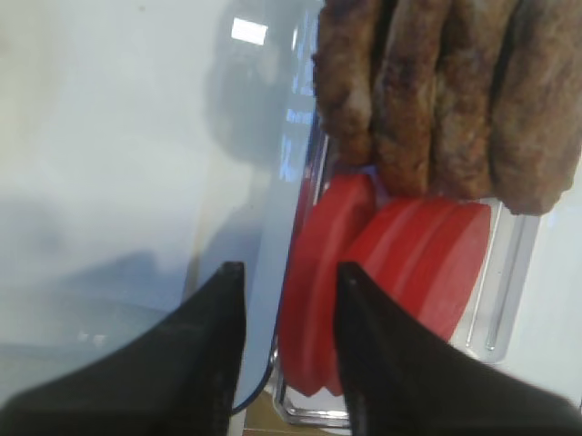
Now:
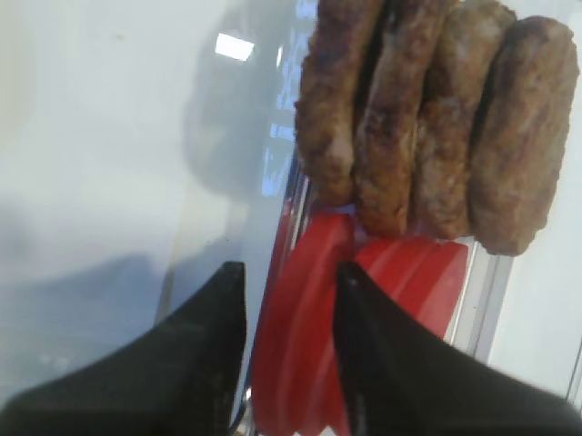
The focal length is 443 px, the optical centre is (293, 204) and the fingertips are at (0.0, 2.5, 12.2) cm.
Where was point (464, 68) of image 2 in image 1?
[482, 19]
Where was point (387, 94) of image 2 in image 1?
[404, 45]
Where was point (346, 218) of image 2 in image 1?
[366, 179]
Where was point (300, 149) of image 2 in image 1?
[319, 103]
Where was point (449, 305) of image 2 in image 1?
[473, 268]
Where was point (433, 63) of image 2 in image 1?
[450, 14]
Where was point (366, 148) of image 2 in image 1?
[383, 101]
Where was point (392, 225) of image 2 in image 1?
[412, 181]
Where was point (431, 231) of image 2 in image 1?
[453, 191]
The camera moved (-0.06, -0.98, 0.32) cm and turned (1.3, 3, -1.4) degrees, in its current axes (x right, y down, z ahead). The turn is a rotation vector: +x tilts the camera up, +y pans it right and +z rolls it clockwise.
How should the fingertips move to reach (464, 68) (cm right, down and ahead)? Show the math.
Match in image 1: (482, 19)
Lens distortion: small
Corrected for the turn = (482, 19) rotated by (-1.3, -3, 1.4) degrees = (458, 39)
Shift in y = 39 - 68 = -29 px
Pixels from centre = 39 - 204 = -165 px
Depth = (focal length · move down - pixels from centre · move ahead) / shift = (443 · (-0.98) - (-165) · 0.32) / (-29) = (-434.14 - (-52.8)) / (-29) = -381.34 / (-29) = 13.1 cm
Right of the camera = (x - centre x) · depth / focal length = (464 - 293) · 13.1 / 443 = 5.1 cm
Down from the camera = (y - centre y) · depth / focal length = (68 - 204) · 13.1 / 443 = -4.0 cm
Offset = (right, down, depth) - fingertips = (5.1, -4.0, 13.1) - (0.0, 2.5, 12.2) = (5.1, -6.5, 0.9) cm
Between the fingers? no
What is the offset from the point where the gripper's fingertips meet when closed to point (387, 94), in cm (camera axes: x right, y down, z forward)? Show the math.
Match in image 1: (404, 45)
Lens distortion: small
Corrected for the turn = (404, 45) rotated by (-1.3, -3, 1.4) degrees = (383, 60)
Shift in y = 60 - 94 = -34 px
Pixels from centre = 60 - 204 = -144 px
Depth = (focal length · move down - pixels from centre · move ahead) / shift = (443 · (-0.98) - (-144) · 0.32) / (-34) = (-434.14 - (-46.08)) / (-34) = -388.06 / (-34) = 11.4 cm
Right of the camera = (x - centre x) · depth / focal length = (387 - 293) · 11.4 / 443 = 2.4 cm
Down from the camera = (y - centre y) · depth / focal length = (94 - 204) · 11.4 / 443 = -2.8 cm
Offset = (right, down, depth) - fingertips = (2.4, -2.8, 11.4) - (0.0, 2.5, 12.2) = (2.4, -5.3, -0.8) cm
Between the fingers? no
